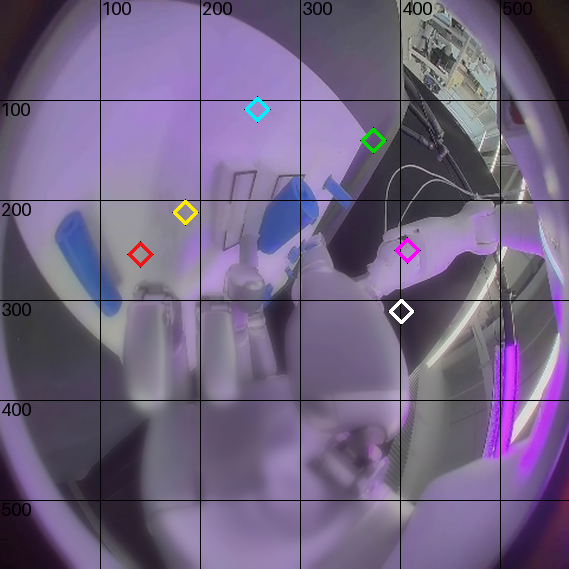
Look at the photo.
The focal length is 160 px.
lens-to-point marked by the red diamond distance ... 73 mm.
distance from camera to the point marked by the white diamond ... 813 mm.
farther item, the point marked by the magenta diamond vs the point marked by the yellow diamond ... The point marked by the magenta diamond.
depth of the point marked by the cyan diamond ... 73 mm.
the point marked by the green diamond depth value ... 271 mm.
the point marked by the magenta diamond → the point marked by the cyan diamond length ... 324 mm.
